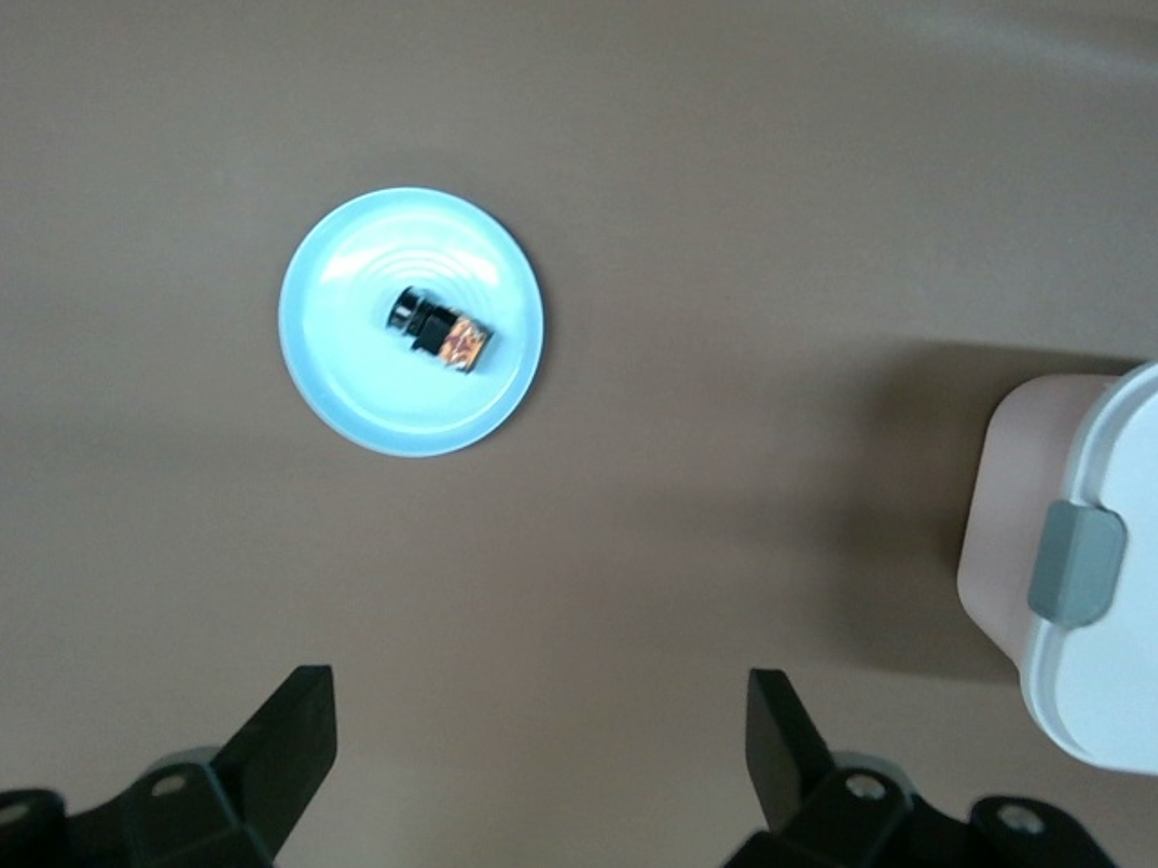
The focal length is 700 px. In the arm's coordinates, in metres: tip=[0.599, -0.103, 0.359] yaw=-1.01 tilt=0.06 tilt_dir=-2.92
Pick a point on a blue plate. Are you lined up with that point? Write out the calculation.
Blue plate: pixel (388, 396)
Going straight down, the gripper lands at: (580, 454)
Offset right in the image ≈ -0.140 m
Offset up in the image ≈ 0.046 m
Image right, in the arm's axes = (cos(yaw), sin(yaw)) = (cos(-1.01), sin(-1.01)) = (0.532, -0.847)
Image up, in the arm's axes = (-sin(yaw), cos(yaw)) = (0.847, 0.532)
Move = offset right · image right + offset up · image up = -0.140 · (0.532, -0.847) + 0.046 · (0.847, 0.532) = (-0.036, 0.143) m
Goal = tip + move = (0.599, -0.103) + (-0.036, 0.143) = (0.563, 0.040) m
Length of the move = √((-0.036)² + 0.143²) = 0.147 m
Lined up (within 0.02 m)? 0.147 ≥ 0.02, so no
